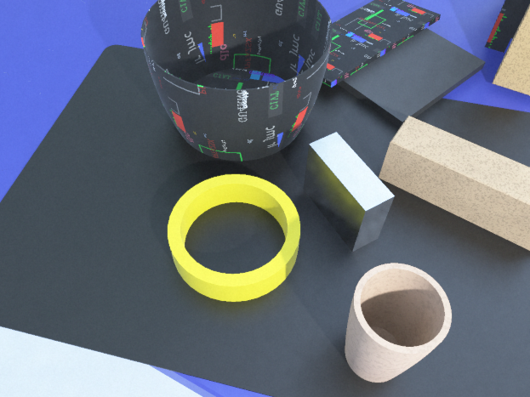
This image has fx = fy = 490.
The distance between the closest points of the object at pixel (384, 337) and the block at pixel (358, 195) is 5.1cm.
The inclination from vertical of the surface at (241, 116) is 5 deg.
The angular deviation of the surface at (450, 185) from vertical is 0 deg.
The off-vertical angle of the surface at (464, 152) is 90 deg.
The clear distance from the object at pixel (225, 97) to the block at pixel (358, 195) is 3.2cm.
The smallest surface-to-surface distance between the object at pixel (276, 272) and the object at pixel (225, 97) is 2.6cm.
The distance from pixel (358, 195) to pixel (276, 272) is 7.5cm.
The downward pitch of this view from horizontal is 54 deg.
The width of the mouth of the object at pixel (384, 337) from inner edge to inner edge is 4.4cm.
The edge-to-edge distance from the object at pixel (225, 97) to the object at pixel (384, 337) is 14.2cm.
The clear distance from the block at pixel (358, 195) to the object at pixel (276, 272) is 2.5cm.
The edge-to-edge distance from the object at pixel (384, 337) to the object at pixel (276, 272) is 5.5cm.
